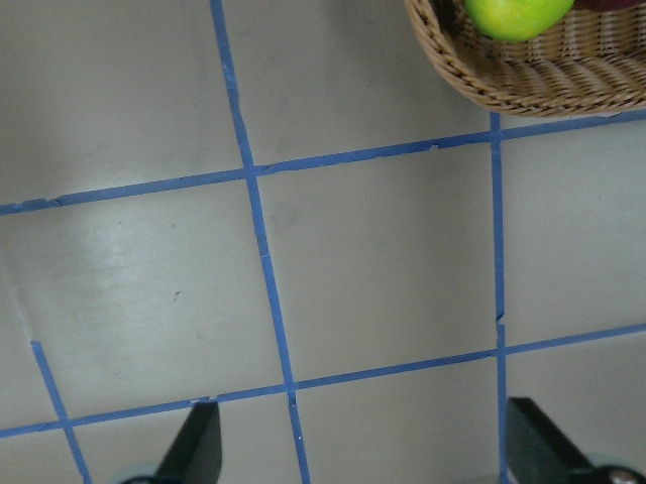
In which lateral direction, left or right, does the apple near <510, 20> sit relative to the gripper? From what I can see, right.
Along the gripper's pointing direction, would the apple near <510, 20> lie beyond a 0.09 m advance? yep
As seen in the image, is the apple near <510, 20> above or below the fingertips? In the image, the apple near <510, 20> is above the fingertips.
